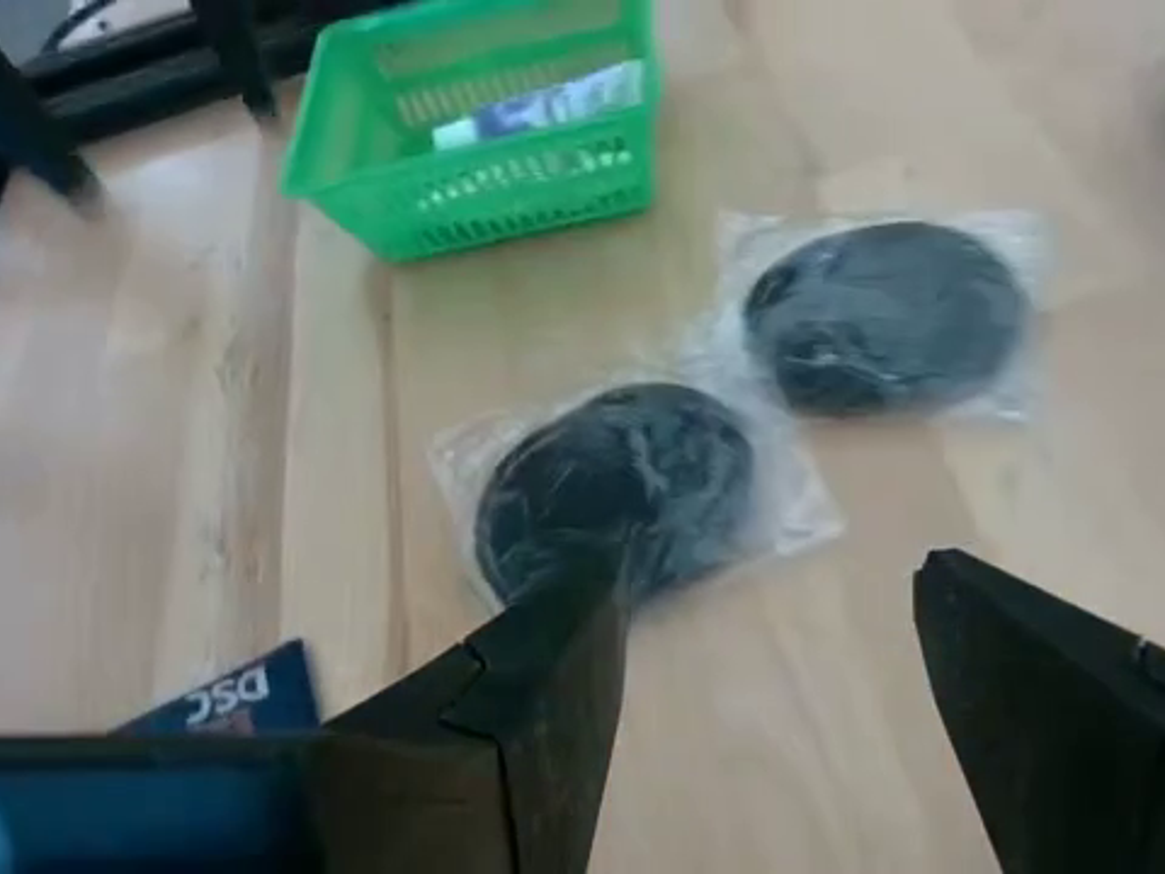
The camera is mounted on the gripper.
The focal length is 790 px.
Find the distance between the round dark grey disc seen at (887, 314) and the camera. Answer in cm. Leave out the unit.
27.5
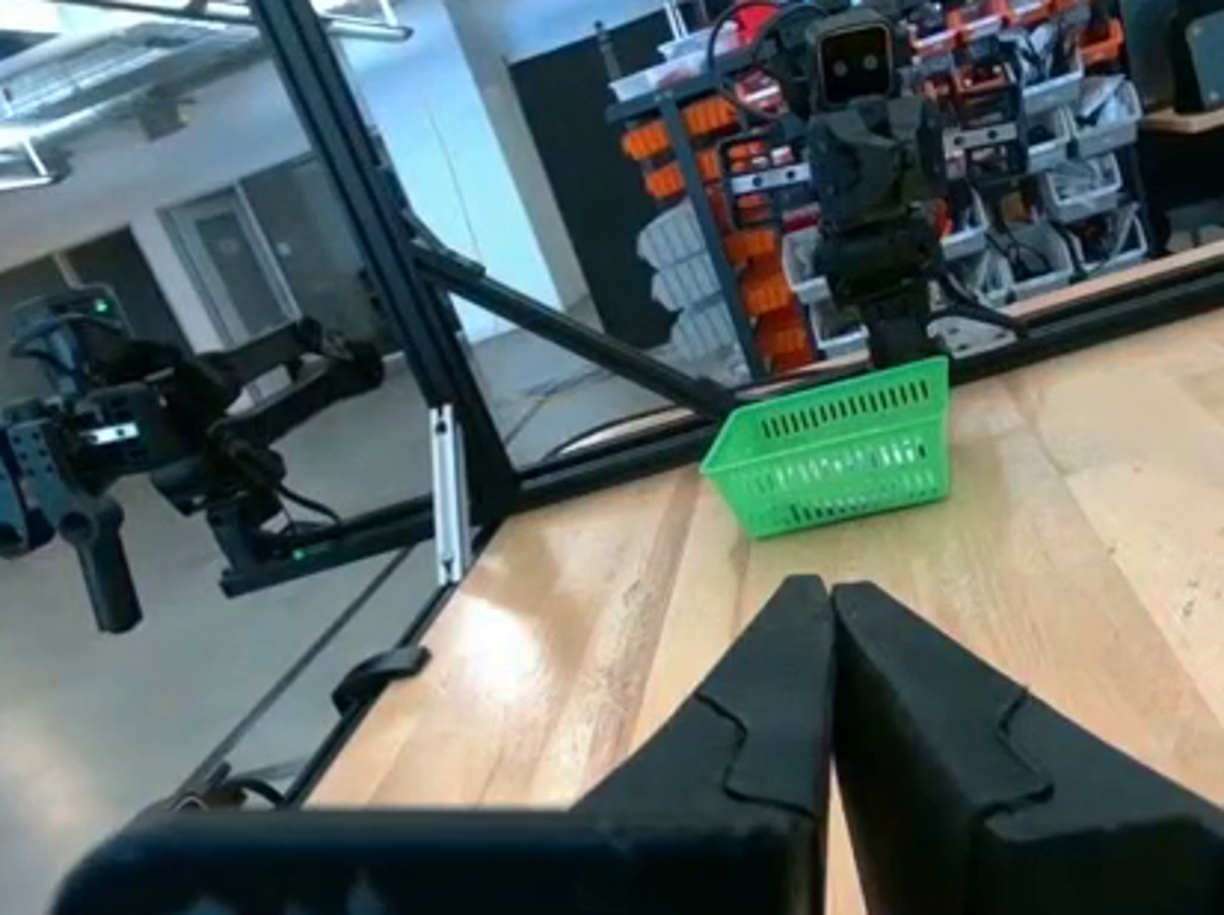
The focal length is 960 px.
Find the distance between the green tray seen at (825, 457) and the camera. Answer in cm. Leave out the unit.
56.1
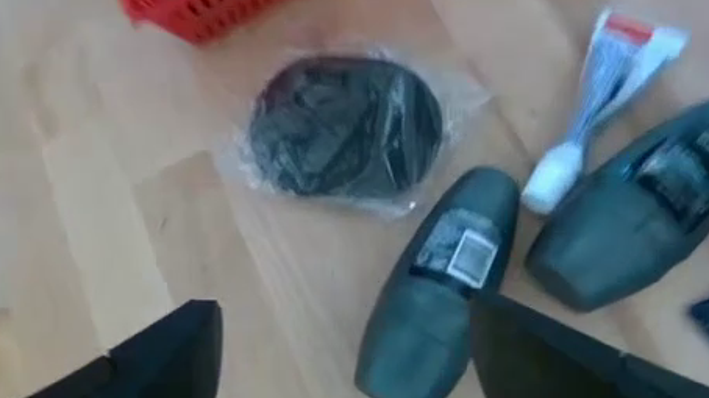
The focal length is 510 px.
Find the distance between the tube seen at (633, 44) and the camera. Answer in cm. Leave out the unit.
21.7
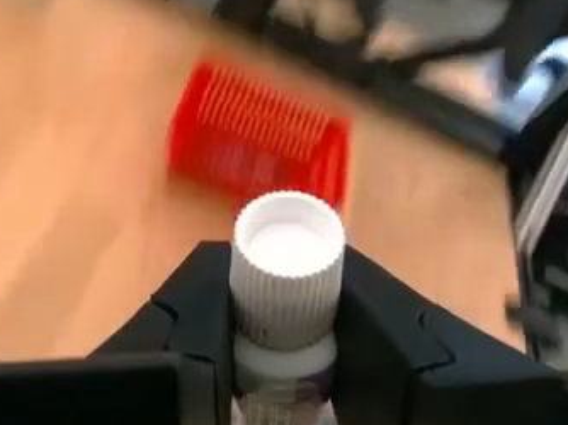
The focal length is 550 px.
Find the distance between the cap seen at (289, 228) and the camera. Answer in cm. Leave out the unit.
8.3
